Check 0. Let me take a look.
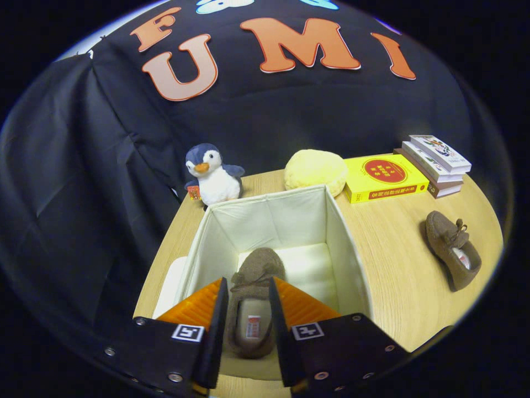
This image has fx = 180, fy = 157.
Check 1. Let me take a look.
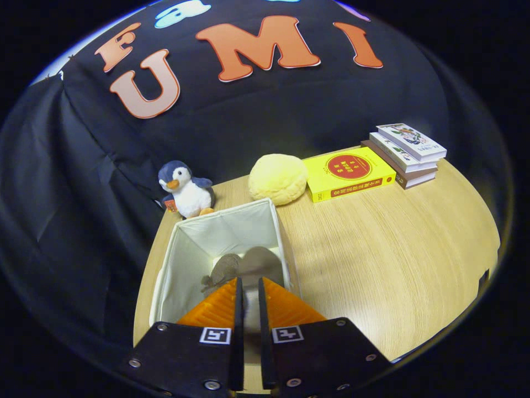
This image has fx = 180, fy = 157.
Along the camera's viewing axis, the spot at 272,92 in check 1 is 53.5 centimetres out.
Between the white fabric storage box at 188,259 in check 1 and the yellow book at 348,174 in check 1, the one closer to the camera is the white fabric storage box.
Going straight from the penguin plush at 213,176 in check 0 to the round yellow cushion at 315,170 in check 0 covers 26.8 centimetres.
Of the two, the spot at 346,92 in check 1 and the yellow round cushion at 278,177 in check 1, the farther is the spot at 346,92 in check 1.
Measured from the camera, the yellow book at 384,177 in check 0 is 42.8 centimetres away.
